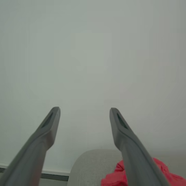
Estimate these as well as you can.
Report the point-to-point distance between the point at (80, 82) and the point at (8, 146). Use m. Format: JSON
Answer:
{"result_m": 0.542}
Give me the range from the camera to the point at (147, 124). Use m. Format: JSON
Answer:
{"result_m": 0.593}
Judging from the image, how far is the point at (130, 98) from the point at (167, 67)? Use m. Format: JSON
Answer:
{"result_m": 0.192}
